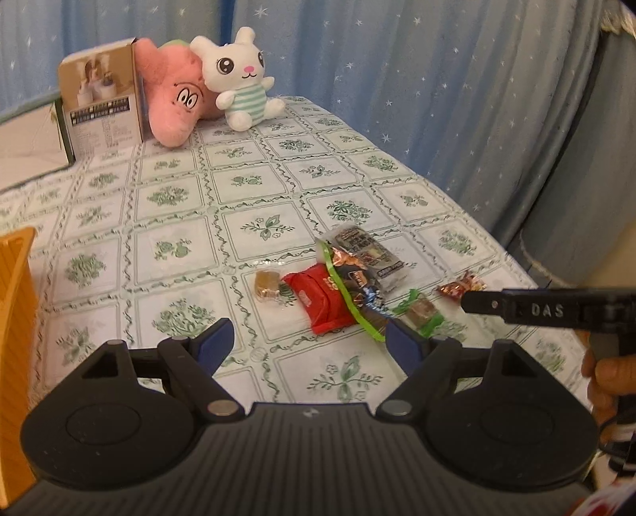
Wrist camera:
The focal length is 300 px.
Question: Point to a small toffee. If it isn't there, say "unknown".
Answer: (266,284)

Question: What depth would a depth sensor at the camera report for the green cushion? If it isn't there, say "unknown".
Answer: unknown

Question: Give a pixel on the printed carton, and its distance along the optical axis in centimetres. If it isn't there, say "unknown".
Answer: (101,103), 34.9 centimetres

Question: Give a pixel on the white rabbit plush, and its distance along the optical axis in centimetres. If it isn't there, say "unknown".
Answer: (238,77), 41.3 centimetres

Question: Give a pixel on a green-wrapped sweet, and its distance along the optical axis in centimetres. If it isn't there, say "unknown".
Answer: (423,312), 23.6 centimetres

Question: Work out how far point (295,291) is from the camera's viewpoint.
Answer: The camera is 24.3 centimetres from point (295,291).

